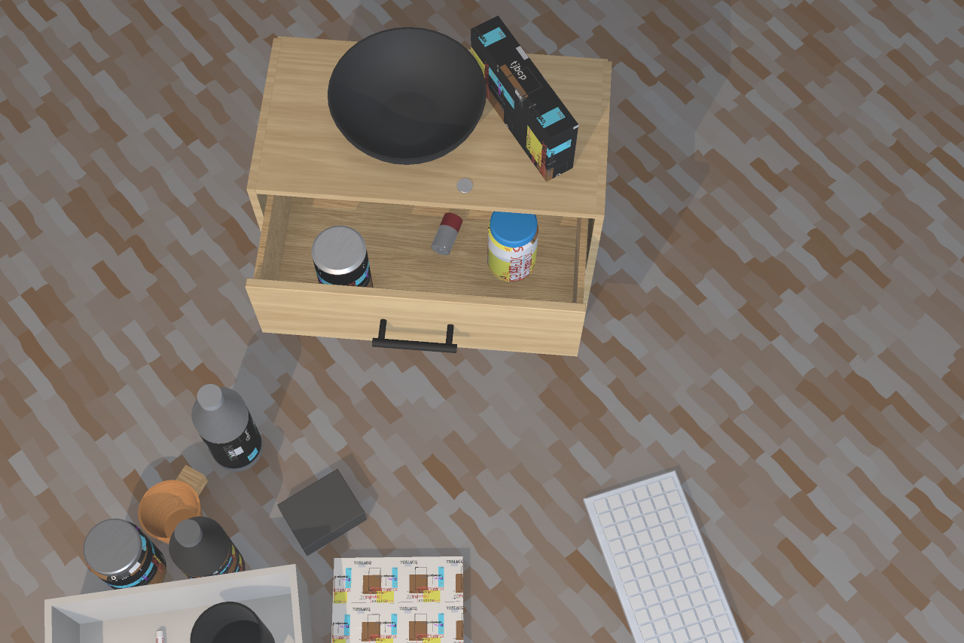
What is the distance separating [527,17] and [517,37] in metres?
0.041

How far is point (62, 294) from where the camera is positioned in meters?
1.809

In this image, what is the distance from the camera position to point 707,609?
161.5cm

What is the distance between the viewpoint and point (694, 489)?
169.7 centimetres

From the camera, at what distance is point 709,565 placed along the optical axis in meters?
1.642

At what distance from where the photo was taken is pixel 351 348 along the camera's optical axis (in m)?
1.777

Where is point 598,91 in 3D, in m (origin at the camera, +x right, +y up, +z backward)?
(0.145, 0.288, -1.586)

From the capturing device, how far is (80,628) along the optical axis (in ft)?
5.303

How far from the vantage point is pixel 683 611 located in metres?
1.617

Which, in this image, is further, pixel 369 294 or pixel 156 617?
pixel 156 617

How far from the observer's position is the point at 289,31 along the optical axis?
1.995 metres

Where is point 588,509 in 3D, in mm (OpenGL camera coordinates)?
(140, -248, -1672)

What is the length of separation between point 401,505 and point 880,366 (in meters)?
0.691

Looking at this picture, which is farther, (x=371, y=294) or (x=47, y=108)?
(x=47, y=108)

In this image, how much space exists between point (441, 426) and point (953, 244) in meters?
0.792

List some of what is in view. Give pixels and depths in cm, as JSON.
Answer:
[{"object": "box", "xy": [525, 99], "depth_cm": 146.4}, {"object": "can", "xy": [341, 257], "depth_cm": 151.7}]

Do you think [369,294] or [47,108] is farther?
[47,108]

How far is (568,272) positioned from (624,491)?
301mm
